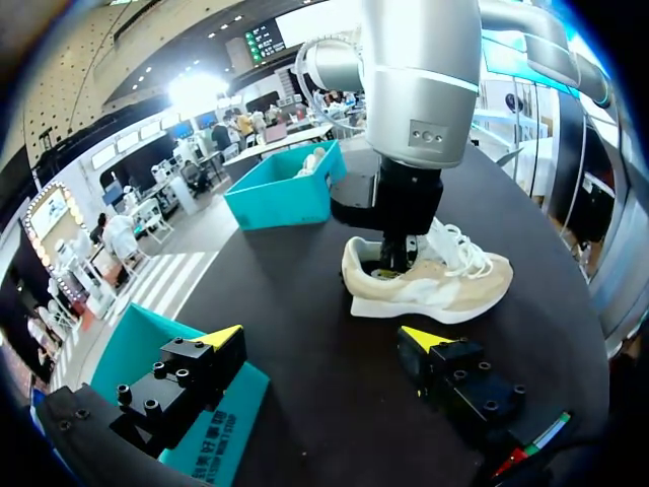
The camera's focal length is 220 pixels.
Prompt: The point at 366,356: more than 0.7 metres from the lens or not? Write 1 for yes and 0 for no.
Response: 0

Prompt: Which one is closer to the lens, the point at 188,192 or the sneaker seen at 436,285, in this image?
Response: the sneaker seen at 436,285

Prompt: Along the viewing direction, how far away is the point at 274,380? (Unit: m)
Response: 0.28 metres

Prompt: If I'm looking through this camera, how far away is the point at 220,218? (Unit: m)
Response: 2.95 metres

Prompt: I'd like to know which is nearer the camera: the point at 206,165 or the point at 380,74.
Response: the point at 380,74

